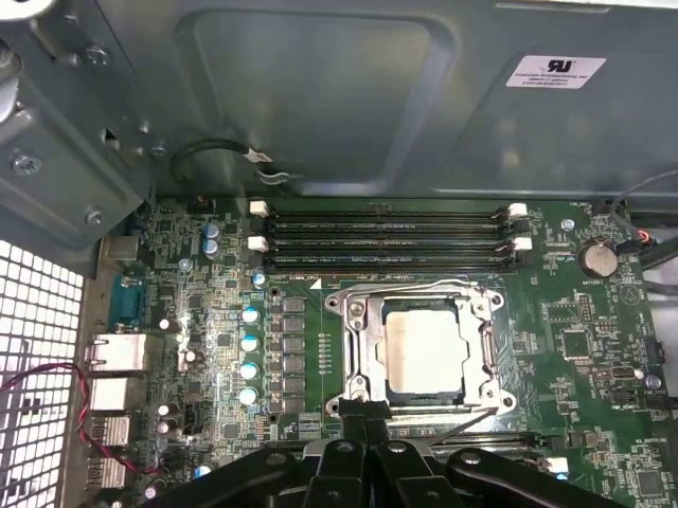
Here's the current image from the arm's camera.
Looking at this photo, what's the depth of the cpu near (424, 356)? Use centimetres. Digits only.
22.5
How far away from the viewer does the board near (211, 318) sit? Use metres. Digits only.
0.230
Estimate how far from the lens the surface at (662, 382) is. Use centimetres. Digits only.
23.8
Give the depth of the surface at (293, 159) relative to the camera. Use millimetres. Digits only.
218
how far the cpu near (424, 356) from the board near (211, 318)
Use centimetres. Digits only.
11.8
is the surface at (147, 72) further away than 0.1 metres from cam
yes
